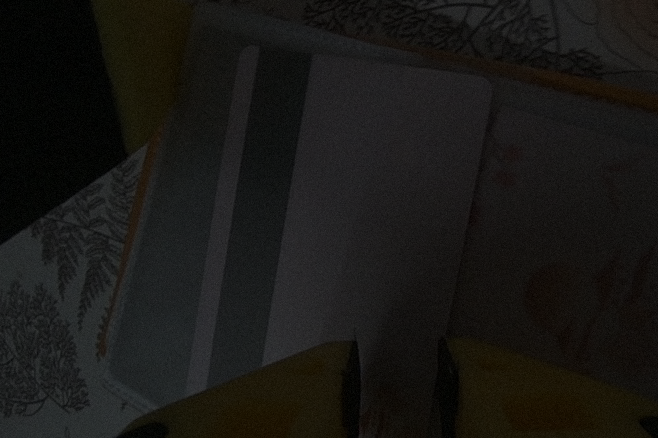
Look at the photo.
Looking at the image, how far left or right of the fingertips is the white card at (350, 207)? Left by 0.9 cm.
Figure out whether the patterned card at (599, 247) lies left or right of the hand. Right.
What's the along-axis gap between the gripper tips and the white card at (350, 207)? 1.7 cm.
